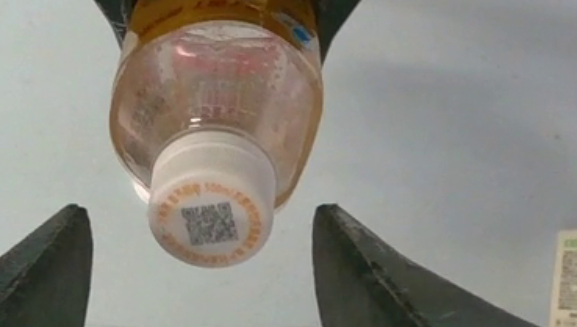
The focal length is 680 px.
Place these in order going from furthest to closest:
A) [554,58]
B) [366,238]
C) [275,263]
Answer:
[554,58] → [275,263] → [366,238]

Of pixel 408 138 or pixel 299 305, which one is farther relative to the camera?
pixel 408 138

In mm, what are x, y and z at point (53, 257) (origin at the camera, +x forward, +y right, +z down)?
(112, -40, 16)

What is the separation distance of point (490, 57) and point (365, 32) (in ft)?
0.36

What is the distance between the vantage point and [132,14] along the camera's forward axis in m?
0.22

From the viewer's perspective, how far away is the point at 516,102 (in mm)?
544

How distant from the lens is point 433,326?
0.278 ft

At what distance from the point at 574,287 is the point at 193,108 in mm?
409

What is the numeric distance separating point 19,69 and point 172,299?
0.562ft

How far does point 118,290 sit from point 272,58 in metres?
0.27

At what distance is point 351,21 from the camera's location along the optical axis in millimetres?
497

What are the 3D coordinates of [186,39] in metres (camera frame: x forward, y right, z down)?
(0.174, -0.027, -0.032)

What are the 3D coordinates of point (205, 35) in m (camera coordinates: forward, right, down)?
(0.174, -0.022, -0.034)

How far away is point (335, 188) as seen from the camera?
1.544ft

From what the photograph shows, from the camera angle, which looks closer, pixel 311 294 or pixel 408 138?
pixel 311 294

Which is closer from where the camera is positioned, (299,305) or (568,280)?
(299,305)

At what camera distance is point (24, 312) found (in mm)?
94

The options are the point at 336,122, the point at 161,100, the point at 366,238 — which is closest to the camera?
the point at 366,238

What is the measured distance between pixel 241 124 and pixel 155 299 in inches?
10.68

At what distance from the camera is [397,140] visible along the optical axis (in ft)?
1.63

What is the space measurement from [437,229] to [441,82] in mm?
110

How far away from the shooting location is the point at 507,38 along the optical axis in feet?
1.81

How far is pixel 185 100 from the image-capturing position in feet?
0.55
